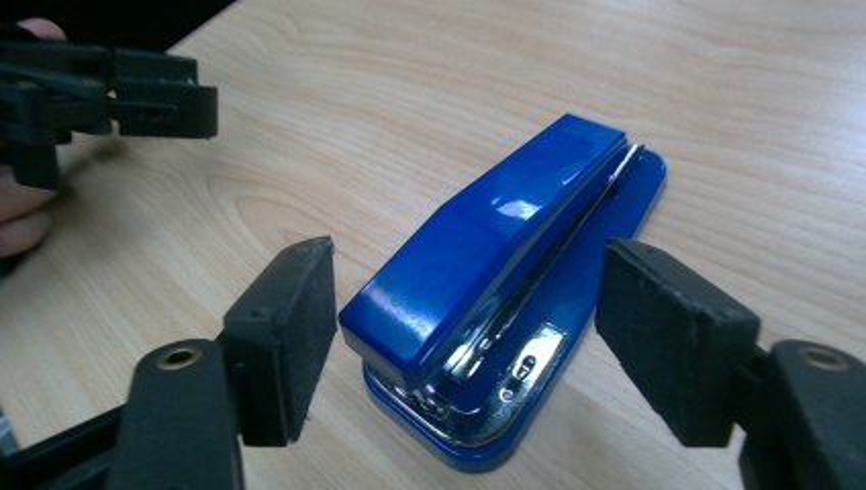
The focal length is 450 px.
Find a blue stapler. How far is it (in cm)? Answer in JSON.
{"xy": [464, 321], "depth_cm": 10.7}
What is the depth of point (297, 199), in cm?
21.1
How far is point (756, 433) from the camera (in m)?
0.07
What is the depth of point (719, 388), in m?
0.07
